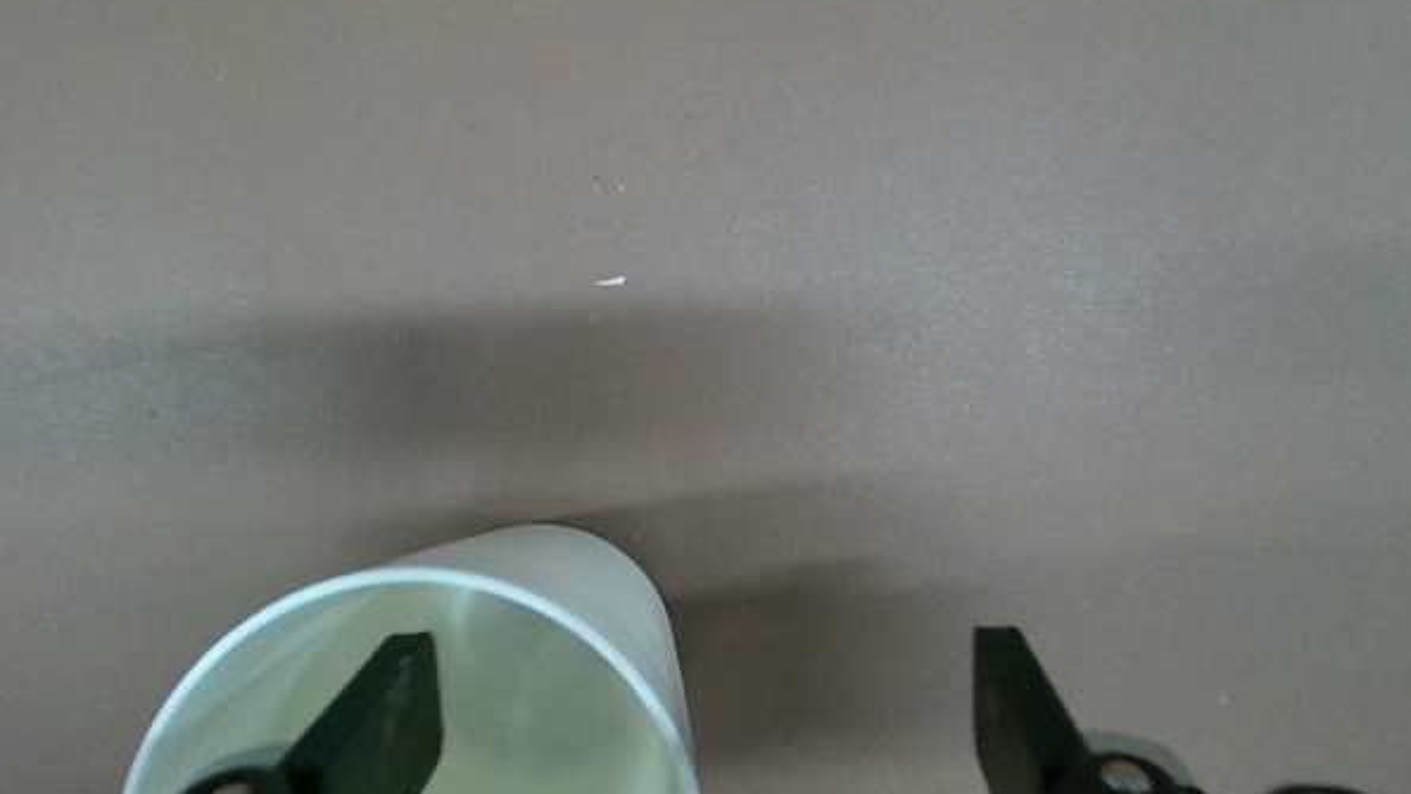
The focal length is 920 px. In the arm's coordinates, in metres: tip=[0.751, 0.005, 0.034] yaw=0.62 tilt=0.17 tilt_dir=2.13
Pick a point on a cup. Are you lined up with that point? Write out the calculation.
Cup: at (561, 778)
Going straight down, the gripper lands at: (705, 647)
Offset right in the image ≈ -0.033 m
Offset up in the image ≈ -0.036 m
Image right, in the arm's axes = (cos(yaw), sin(yaw)) = (cos(0.62), sin(0.62)) = (0.814, 0.581)
Image up, in the arm's axes = (-sin(yaw), cos(yaw)) = (-0.581, 0.814)
Move = offset right × image right + offset up × image up = -0.033 × (0.814, 0.581) + (-0.036) × (-0.581, 0.814) = (-0.006, -0.048) m
Goal = tip + move = (0.751, 0.005) + (-0.006, -0.048) = (0.745, -0.043) m
Distance to move = √((-0.006)² + (-0.048)²) = 0.048 m
Lined up (within 0.02 m)? 0.048 ≥ 0.02, so no
